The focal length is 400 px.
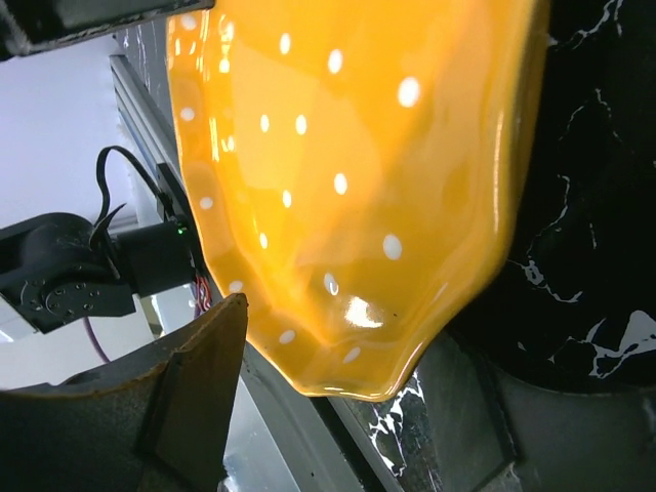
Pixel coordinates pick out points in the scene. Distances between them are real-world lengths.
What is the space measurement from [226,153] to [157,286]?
0.198 metres

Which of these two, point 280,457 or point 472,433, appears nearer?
point 472,433

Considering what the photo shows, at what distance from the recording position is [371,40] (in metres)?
0.121

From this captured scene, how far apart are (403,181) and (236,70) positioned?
0.362ft

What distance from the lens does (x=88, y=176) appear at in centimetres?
61.5

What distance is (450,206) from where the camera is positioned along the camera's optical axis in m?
0.114

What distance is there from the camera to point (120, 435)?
0.060 meters

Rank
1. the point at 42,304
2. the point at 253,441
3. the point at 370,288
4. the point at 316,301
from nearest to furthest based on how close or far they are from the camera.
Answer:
the point at 370,288
the point at 316,301
the point at 42,304
the point at 253,441

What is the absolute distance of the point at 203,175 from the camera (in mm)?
213

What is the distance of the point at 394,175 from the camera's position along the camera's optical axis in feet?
0.424

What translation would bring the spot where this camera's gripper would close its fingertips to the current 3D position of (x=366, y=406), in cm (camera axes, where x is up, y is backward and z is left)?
(-6.2, -6.0, -2.0)

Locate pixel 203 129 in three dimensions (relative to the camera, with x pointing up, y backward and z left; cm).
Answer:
(6.4, -21.1, 6.8)

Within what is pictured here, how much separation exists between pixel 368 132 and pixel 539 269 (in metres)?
0.067

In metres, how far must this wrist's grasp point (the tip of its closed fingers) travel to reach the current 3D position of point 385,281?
0.024

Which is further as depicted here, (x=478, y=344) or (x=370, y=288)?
(x=370, y=288)

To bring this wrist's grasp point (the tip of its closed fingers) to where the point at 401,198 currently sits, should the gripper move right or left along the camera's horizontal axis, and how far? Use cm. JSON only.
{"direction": "right", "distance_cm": 2.4}

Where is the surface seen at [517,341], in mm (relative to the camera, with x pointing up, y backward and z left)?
(-28, -120, -56)

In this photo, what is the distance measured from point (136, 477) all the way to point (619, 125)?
116 mm

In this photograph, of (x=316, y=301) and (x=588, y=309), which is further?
(x=316, y=301)

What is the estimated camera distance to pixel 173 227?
36.9cm

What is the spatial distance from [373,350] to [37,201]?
0.656 metres

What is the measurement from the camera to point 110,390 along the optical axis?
0.209 ft

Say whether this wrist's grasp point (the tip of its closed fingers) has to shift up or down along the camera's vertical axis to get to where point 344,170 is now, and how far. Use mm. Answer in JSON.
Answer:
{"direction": "up", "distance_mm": 49}

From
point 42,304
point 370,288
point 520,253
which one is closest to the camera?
point 520,253

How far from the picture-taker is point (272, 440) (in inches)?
14.71

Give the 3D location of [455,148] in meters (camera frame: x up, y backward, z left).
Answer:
(0.028, -0.108, -0.033)
